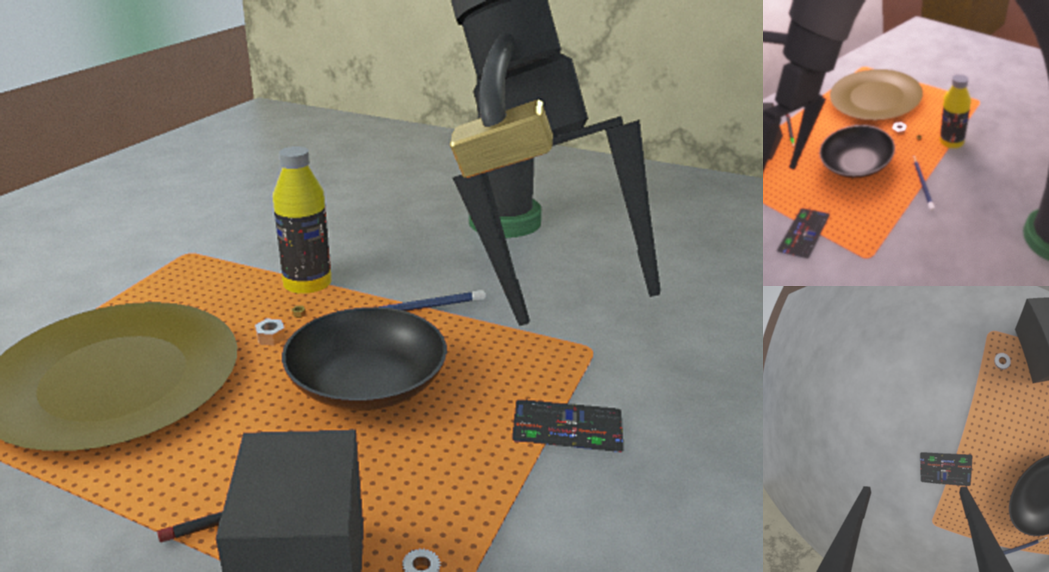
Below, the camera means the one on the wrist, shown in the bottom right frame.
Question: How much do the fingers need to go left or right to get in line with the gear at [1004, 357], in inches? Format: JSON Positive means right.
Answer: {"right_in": 5.1}

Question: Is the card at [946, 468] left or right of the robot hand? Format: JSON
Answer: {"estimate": "right"}

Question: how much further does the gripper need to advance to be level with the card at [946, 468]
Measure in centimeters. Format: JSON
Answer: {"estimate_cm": 9.9}

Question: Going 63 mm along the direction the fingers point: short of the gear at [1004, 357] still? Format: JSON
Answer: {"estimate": true}

